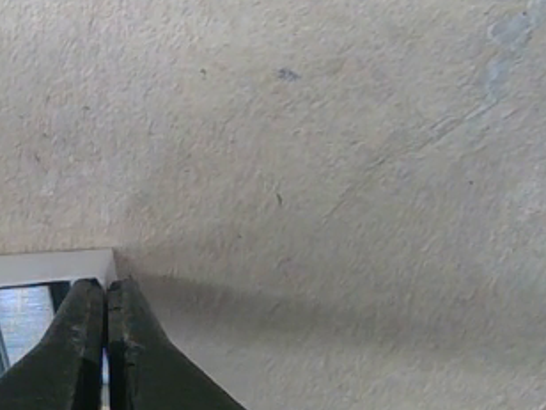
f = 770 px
more distant of pixel (382, 130) / pixel (85, 402):
pixel (382, 130)
pixel (0, 338) distance from viewpoint:
14 centimeters
pixel (185, 157) depth:
14 centimeters
pixel (435, 137) camera distance:
14 centimeters
pixel (353, 110) distance from pixel (185, 157):
3 centimeters
